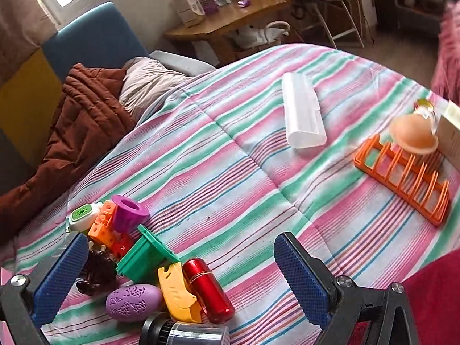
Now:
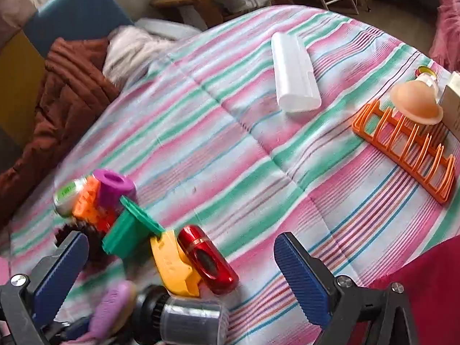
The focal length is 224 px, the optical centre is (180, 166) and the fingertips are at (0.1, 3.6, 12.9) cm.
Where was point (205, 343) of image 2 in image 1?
out of view
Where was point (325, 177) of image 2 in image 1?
[328, 207]
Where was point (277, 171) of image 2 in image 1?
[285, 202]
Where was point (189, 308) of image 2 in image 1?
[192, 332]
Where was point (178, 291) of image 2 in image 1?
[182, 318]
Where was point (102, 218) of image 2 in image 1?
[117, 241]
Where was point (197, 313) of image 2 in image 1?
[200, 336]
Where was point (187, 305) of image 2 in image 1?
[191, 330]
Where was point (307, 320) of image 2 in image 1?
[310, 330]
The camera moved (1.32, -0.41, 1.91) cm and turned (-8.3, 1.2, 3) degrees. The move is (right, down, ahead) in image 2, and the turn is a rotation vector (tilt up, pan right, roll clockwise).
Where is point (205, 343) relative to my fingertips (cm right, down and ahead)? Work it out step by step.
In image 1: out of view, so can't triangulate
Estimated depth ≈ 12.4 cm
Right of the camera ≈ 1.8 cm
Down from the camera ≈ 12.8 cm
Offset = (right, down, depth) − fingertips = (1.8, 12.8, 12.4) − (0.1, 3.6, 12.9) = (1.7, 9.2, -0.5) cm
Between the fingers? no
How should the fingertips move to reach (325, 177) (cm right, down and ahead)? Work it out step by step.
In image 1: (328, 207)
Lens distortion: too large to triangulate
Estimated depth ≈ 17.3 cm
Right of the camera ≈ 13.2 cm
Down from the camera ≈ 1.0 cm
Offset = (right, down, depth) − fingertips = (13.2, 1.0, 17.3) − (0.1, 3.6, 12.9) = (13.1, -2.6, 4.4) cm
Between the fingers? no
